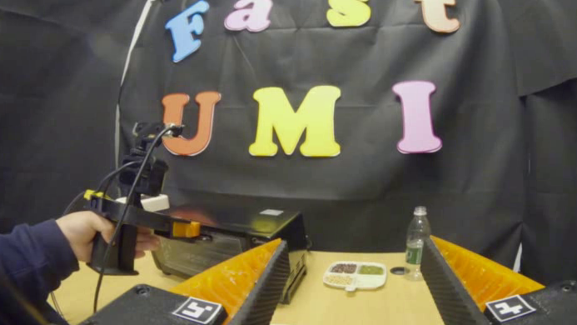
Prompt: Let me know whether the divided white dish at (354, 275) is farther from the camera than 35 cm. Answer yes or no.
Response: Yes

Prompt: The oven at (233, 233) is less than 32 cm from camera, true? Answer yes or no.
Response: No

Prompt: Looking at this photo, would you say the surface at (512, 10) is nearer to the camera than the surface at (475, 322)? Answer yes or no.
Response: No

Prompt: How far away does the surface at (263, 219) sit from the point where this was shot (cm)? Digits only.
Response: 60.4

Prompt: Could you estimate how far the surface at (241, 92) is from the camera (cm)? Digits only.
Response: 105.8

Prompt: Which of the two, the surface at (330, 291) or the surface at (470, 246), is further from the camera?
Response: surface at (470, 246)

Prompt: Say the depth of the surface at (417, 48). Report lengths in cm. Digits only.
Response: 86.1

